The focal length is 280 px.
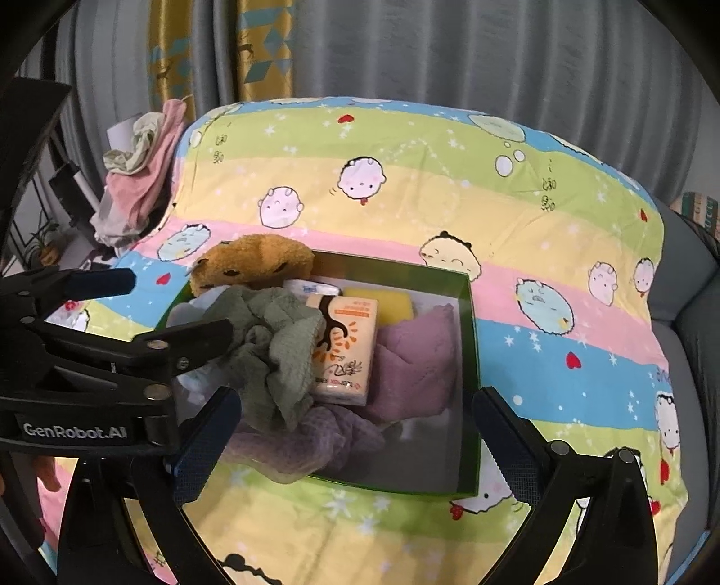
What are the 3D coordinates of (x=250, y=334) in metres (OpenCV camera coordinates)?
(-0.066, 0.016, 0.163)

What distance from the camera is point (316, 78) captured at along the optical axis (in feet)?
1.96

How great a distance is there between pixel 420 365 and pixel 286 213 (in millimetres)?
345

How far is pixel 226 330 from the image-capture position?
11.5 cm

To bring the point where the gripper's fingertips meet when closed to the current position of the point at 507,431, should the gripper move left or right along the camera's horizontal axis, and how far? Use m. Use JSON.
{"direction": "right", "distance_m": 0.050}

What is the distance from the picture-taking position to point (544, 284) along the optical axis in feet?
1.15

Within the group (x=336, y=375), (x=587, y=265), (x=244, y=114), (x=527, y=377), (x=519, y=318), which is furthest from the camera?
(x=244, y=114)

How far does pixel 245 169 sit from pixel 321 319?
1.283 ft

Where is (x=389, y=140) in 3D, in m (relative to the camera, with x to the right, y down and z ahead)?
(0.048, -0.252, 0.361)

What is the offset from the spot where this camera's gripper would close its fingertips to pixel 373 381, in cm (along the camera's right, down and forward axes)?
(1.0, 1.2, 5.2)

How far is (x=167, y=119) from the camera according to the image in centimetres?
37.7

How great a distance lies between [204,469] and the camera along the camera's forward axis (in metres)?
0.07

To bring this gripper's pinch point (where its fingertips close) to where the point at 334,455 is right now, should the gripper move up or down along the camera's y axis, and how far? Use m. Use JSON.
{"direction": "down", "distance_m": 0.037}

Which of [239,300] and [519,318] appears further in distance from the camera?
[519,318]

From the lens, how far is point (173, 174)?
427 mm

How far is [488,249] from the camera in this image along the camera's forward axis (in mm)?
389

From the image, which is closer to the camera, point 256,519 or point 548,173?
point 256,519

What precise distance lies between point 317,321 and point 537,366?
251mm

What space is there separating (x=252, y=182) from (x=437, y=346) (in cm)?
40.1

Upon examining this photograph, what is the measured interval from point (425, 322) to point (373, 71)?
2.450 feet

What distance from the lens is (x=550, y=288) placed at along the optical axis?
34.5 cm

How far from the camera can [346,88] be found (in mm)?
611

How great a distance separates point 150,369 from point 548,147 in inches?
22.30

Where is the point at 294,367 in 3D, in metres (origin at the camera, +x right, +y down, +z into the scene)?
(-0.032, 0.030, 0.136)

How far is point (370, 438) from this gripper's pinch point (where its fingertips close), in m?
0.05

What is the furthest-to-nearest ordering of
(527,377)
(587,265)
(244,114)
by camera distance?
(244,114), (587,265), (527,377)

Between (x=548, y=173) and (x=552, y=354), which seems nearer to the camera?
(x=552, y=354)
